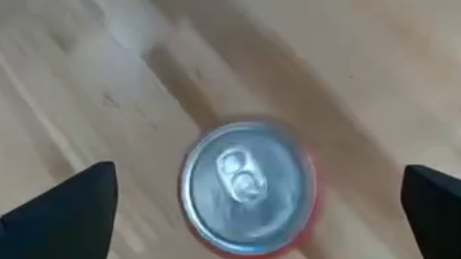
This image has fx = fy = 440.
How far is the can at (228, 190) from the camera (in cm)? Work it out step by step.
Actual span ≈ 6.0 cm
Edges: (179, 190), (317, 190)
Apparent span = 317 - 179 = 138 px
Distance = focal length × actual span / apparent span = 440 × 6.0 / 138 = 19.1 cm
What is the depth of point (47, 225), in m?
0.071
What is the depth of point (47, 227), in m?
0.071
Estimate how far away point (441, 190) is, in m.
0.091
